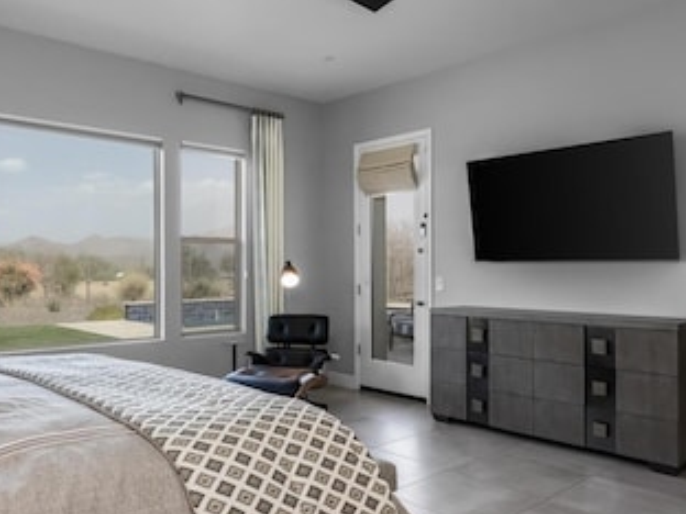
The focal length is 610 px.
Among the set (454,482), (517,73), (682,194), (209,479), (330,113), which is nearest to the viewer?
(209,479)

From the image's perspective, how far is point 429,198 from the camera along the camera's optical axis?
5.55 metres

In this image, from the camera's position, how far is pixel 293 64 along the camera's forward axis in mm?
5149

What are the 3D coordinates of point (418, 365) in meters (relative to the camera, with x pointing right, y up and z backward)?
(0.64, -0.99, -5.66)

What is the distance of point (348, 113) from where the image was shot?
616cm

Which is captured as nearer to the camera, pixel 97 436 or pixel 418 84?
pixel 97 436

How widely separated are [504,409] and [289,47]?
311 cm

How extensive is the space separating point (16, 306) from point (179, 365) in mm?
1407

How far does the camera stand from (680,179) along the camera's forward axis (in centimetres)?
426

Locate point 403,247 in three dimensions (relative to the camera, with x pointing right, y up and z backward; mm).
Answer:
(504, 80, -5754)

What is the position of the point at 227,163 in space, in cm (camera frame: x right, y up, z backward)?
(-110, 86, -564)

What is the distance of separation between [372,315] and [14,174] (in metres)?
3.41

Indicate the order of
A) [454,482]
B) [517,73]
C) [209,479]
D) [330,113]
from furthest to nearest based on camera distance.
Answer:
[330,113]
[517,73]
[454,482]
[209,479]

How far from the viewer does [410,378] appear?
5709 millimetres

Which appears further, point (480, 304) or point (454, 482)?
point (480, 304)

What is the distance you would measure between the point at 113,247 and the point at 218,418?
11.8 feet

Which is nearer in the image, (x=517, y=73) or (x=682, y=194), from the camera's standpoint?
(x=682, y=194)

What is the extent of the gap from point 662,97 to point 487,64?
4.38ft

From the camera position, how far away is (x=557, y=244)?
15.2 ft

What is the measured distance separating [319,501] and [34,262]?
3632mm

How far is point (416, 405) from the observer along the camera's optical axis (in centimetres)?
549

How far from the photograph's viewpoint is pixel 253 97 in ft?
18.8

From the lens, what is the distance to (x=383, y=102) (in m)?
5.89
